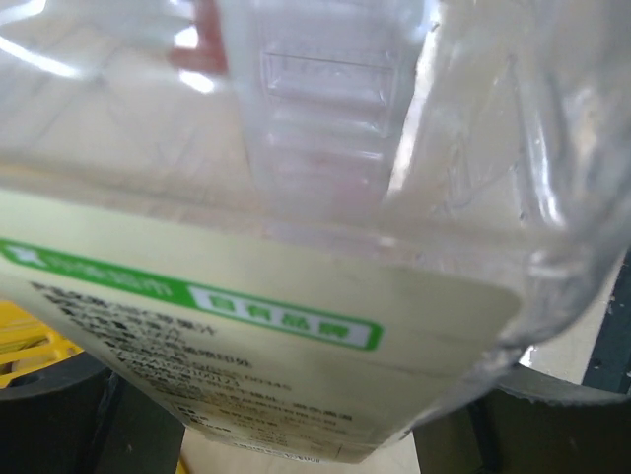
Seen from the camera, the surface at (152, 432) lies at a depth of 94 mm.
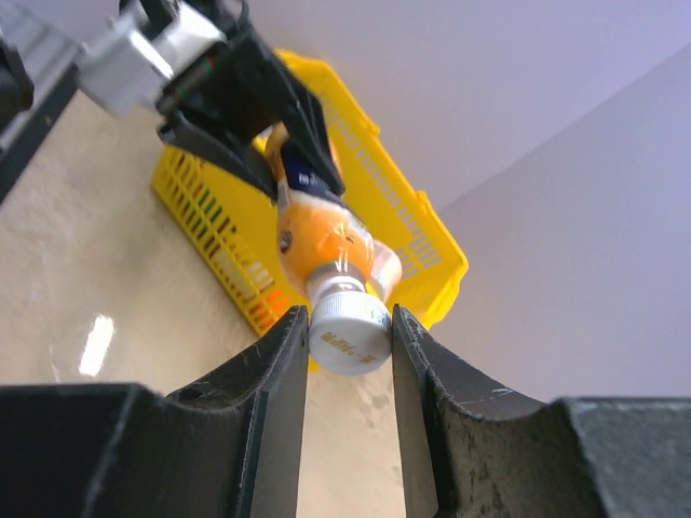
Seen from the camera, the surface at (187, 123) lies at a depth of 259 mm.
